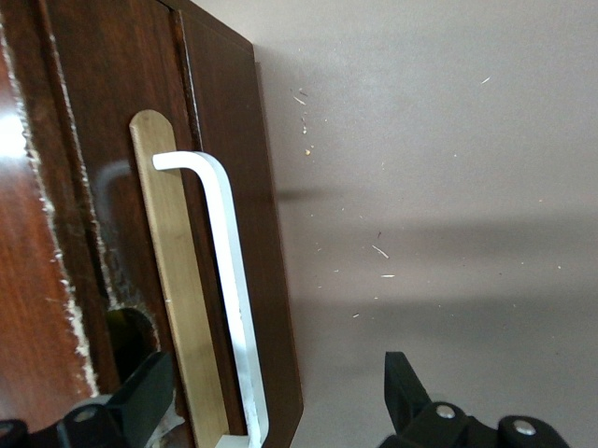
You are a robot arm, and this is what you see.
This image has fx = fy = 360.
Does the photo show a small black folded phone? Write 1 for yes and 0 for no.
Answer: 0
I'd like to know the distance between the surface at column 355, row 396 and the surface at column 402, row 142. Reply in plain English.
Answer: Straight-line distance, the surface at column 355, row 396 to the surface at column 402, row 142: 237 millimetres.
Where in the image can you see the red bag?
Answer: I can't see the red bag here.
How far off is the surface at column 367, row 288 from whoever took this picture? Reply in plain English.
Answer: In this image, the depth of the surface at column 367, row 288 is roughly 319 millimetres.
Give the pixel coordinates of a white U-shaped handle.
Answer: column 229, row 271
